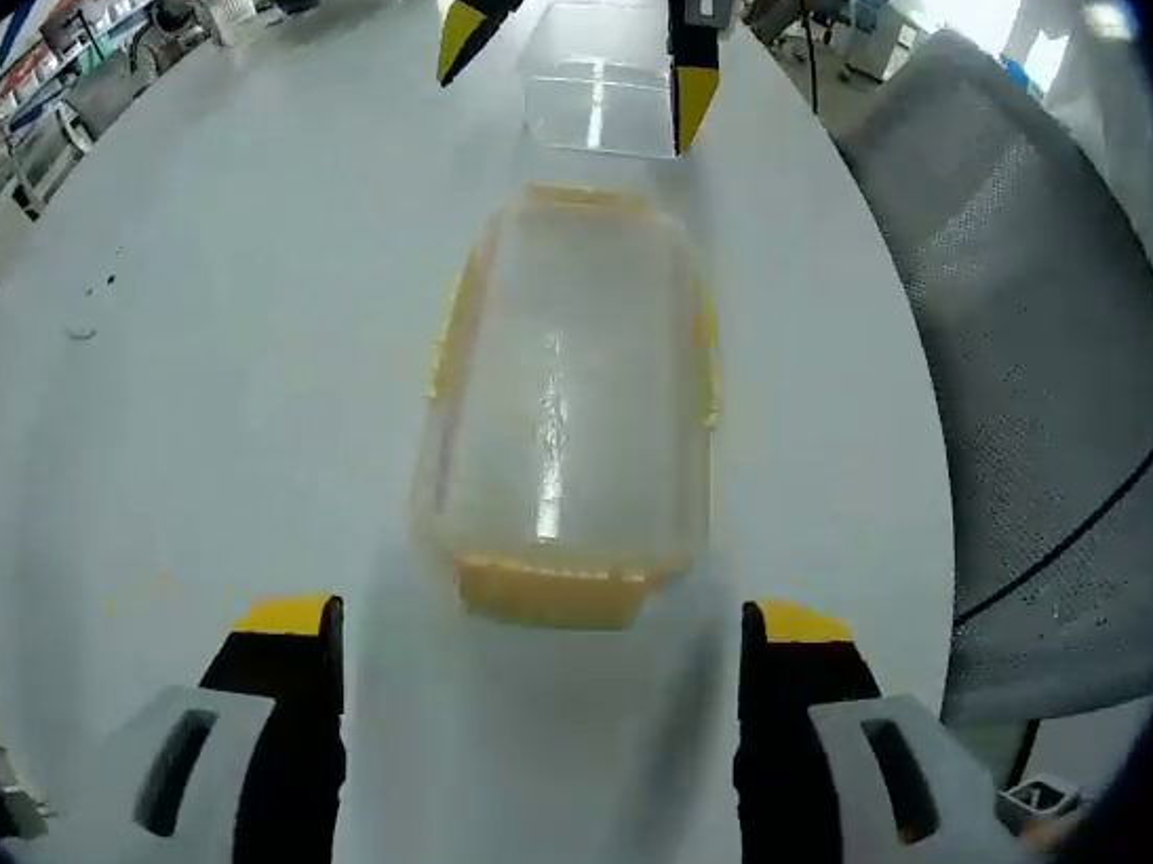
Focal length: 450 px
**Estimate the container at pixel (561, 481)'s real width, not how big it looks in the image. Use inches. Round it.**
Edge to edge, the container at pixel (561, 481) spans 5 in.

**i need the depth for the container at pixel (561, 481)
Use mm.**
Looking through the camera, the container at pixel (561, 481) is about 169 mm away.

